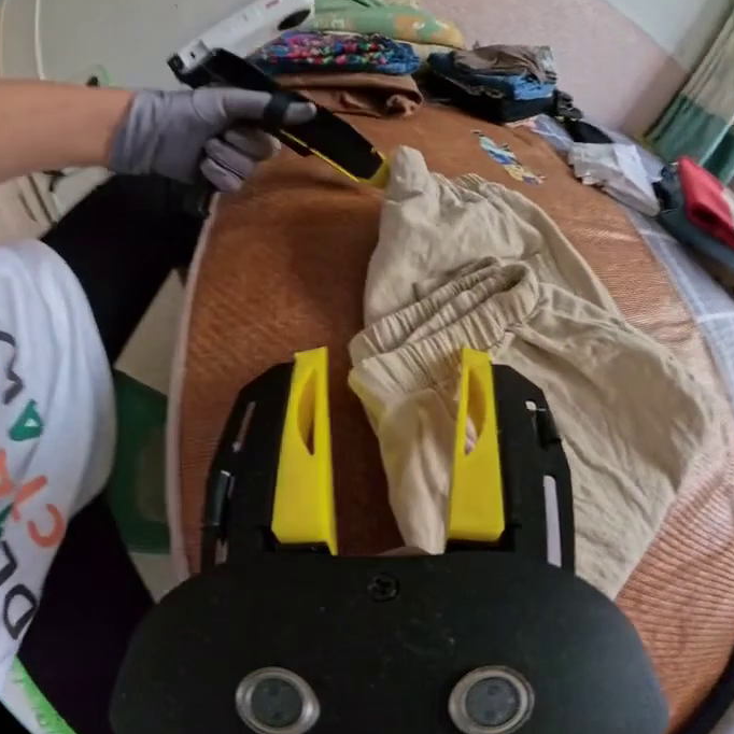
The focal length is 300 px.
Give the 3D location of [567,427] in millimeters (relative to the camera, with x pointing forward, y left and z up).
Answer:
(224, -171, -54)

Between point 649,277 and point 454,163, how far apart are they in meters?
0.421

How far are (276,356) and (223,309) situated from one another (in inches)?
2.99

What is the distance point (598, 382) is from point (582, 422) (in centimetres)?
4.0

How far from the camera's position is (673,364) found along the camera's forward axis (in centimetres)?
19.6

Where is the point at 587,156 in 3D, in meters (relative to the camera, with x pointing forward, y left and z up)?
(0.523, -0.533, 0.530)

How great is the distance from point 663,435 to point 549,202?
44.2cm

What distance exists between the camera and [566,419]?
0.742 ft

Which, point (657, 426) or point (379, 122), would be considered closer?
point (657, 426)

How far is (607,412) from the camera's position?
22.5 centimetres

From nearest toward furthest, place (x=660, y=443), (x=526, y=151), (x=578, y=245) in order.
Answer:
1. (x=660, y=443)
2. (x=578, y=245)
3. (x=526, y=151)

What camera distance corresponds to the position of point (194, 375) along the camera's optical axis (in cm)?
24.0

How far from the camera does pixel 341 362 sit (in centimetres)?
24.9

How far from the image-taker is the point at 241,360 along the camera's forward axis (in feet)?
0.813

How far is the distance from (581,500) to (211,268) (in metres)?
0.409

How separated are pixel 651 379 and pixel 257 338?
1.188 feet

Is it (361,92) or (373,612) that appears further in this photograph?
(361,92)

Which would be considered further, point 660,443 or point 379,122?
point 379,122

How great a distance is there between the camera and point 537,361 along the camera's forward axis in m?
0.238

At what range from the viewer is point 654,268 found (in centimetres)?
40.8

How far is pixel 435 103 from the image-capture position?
608mm

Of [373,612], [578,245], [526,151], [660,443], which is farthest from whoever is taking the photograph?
[526,151]

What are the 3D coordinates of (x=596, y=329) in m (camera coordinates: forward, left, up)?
(0.226, -0.207, 0.033)
